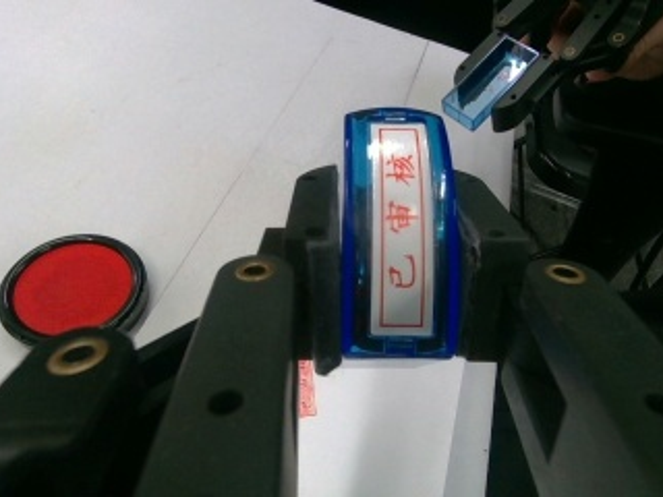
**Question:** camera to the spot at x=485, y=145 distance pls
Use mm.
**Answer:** 392 mm.

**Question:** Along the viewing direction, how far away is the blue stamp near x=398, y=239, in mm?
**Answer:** 96 mm.

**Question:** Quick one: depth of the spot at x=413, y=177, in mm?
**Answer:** 100 mm.

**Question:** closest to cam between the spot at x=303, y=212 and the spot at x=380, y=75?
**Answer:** The spot at x=303, y=212.

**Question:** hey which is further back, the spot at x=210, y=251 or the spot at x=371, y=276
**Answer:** The spot at x=210, y=251.

